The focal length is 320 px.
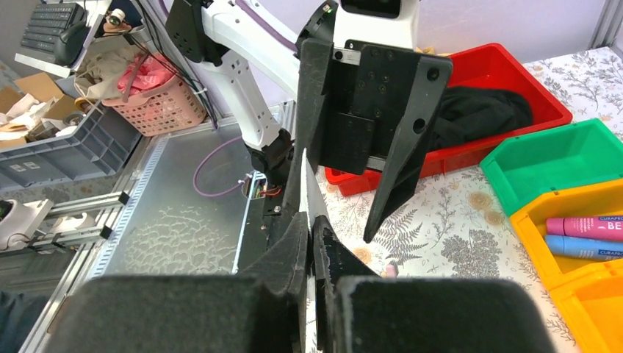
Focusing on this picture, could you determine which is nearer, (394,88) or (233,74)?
(394,88)

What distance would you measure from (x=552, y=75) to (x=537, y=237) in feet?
1.51

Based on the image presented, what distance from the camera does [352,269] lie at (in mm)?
82

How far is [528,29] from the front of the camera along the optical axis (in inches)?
29.40

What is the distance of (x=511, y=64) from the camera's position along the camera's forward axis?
66.6 cm

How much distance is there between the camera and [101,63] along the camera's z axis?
0.85 metres

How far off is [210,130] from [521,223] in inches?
32.59

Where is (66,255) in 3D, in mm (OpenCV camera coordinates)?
(-647, 197, 820)

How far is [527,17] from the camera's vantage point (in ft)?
2.38

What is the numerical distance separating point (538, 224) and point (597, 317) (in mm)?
141

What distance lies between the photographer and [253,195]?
0.74 metres

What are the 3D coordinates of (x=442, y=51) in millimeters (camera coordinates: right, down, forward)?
(326, -326, 803)

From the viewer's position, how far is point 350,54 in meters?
0.23

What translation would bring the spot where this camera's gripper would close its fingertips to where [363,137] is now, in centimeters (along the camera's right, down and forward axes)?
(3.9, -5.2, 9.9)

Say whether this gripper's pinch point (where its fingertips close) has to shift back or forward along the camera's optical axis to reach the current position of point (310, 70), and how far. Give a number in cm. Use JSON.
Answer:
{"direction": "forward", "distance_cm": 6.9}

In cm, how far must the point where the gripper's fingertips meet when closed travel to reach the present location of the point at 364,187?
49.7

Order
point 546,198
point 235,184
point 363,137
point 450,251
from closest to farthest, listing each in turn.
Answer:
1. point 363,137
2. point 546,198
3. point 450,251
4. point 235,184

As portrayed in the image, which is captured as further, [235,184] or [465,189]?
[235,184]

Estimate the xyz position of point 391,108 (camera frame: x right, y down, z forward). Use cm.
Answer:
(5.7, -5.3, 23.3)

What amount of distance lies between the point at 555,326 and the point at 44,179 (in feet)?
4.55

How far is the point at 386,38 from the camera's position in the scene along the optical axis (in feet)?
0.72

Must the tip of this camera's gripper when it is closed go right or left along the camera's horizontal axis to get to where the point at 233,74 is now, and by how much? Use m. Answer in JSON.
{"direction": "left", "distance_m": 0.125}

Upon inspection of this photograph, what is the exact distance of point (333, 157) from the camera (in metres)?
0.26

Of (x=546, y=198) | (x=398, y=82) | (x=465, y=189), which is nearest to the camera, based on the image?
(x=398, y=82)

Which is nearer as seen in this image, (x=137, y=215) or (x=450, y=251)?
(x=450, y=251)

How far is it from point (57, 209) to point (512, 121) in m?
1.16

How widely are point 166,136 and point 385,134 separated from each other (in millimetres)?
948
